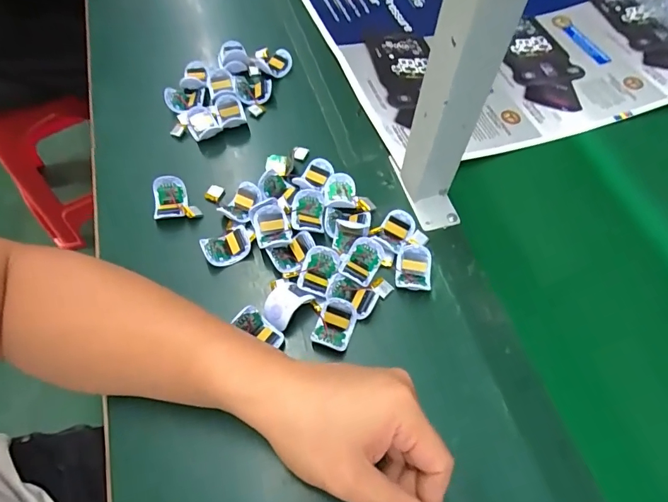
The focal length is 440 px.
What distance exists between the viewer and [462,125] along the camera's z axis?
1.132ft

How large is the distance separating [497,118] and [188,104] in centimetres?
35.5

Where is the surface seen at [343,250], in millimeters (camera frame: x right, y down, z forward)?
(9, 0, 402)

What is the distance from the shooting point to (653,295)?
0.56 meters

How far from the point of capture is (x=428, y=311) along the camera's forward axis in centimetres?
38.1

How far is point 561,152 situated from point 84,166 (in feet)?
4.80

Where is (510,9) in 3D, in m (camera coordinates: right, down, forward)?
(0.105, -0.144, 0.262)

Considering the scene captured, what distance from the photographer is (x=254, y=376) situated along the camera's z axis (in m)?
0.27

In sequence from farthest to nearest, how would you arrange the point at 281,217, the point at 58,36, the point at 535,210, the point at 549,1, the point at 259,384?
the point at 58,36 > the point at 549,1 > the point at 535,210 > the point at 281,217 > the point at 259,384

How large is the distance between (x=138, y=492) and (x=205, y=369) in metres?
0.14

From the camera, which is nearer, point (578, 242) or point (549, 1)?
point (578, 242)

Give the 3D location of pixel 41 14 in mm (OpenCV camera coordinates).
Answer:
(-529, -426, 794)

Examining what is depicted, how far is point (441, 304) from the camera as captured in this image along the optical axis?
38.1 cm

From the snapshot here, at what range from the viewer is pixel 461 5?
0.27m

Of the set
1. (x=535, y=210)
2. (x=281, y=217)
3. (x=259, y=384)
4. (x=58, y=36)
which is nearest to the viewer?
(x=259, y=384)

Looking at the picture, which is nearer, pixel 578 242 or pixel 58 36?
pixel 578 242

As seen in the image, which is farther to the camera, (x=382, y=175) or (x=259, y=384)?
(x=382, y=175)

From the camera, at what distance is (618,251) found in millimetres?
560

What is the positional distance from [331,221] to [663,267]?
0.44 m

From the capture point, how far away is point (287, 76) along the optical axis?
0.53 m

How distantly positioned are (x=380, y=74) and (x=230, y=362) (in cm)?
39.8

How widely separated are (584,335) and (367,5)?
0.54 metres

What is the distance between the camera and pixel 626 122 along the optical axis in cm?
51.1
